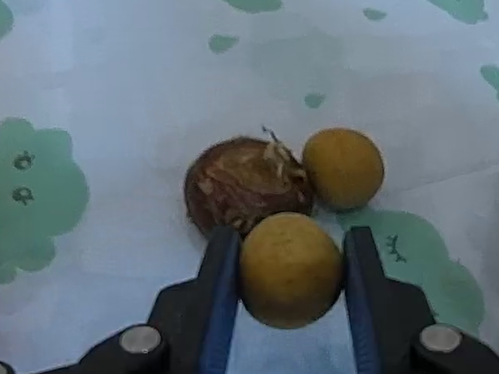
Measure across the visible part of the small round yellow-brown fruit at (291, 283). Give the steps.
True size: about 2.7 cm
Opposite edges: (291, 212), (291, 329)
Size in pixels = 329 - 212 = 117 px
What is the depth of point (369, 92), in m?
0.212
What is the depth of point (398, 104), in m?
0.208
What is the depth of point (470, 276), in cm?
15.2
